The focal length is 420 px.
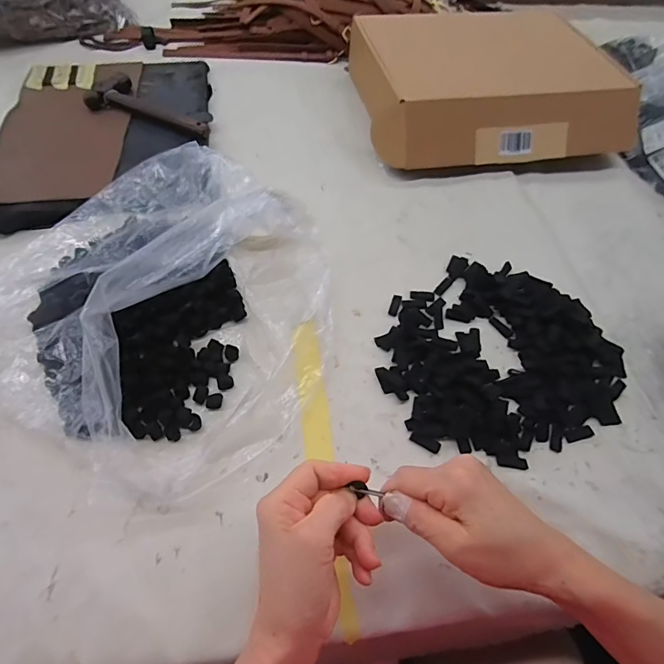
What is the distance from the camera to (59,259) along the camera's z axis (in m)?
0.448

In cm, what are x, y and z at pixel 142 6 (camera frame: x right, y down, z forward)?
(-38.9, -66.9, 85.7)

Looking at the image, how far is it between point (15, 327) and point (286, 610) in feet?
1.168

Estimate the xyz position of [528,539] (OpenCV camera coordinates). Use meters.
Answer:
(0.113, 0.120, 0.248)

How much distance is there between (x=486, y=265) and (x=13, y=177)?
1.917ft

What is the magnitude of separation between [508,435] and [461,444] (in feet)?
0.143

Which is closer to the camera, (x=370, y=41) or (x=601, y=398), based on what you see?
(x=601, y=398)

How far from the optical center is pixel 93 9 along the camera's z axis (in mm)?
742

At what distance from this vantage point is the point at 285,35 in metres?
0.762

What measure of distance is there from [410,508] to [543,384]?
0.211m

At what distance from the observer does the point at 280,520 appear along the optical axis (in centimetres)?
25.1

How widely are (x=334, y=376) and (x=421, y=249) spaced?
8.16 inches

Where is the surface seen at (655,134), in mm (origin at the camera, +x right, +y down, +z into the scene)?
(505, -309, 669)

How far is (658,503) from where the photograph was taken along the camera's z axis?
35.8cm

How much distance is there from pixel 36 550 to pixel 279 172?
19.53 inches

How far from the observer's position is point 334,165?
1.961ft

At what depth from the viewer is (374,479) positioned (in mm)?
353

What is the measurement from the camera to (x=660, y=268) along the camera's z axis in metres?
0.532

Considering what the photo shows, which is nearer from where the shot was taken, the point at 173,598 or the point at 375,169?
the point at 173,598

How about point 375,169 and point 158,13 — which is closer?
point 375,169

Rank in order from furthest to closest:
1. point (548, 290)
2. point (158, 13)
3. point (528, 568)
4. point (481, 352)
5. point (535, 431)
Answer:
point (158, 13), point (548, 290), point (481, 352), point (535, 431), point (528, 568)

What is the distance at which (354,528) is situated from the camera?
0.274 m

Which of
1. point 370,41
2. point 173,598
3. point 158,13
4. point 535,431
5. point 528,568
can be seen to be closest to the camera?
point 528,568
